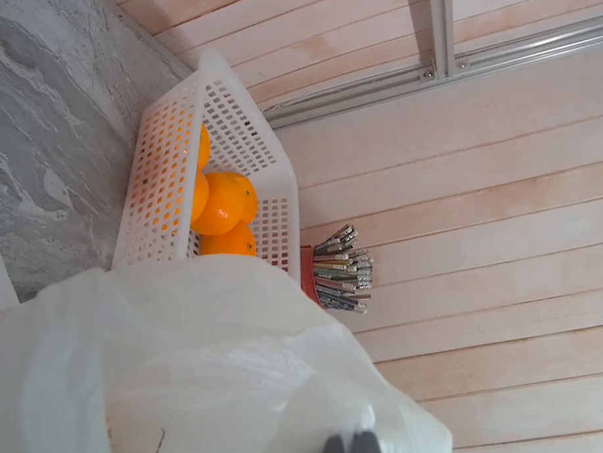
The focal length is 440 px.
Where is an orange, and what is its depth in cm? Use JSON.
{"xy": [238, 240], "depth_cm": 54.8}
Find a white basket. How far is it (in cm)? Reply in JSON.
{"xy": [172, 174], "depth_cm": 41.3}
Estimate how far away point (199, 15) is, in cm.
58.0
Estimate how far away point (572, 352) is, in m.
0.688
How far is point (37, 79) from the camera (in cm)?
37.8
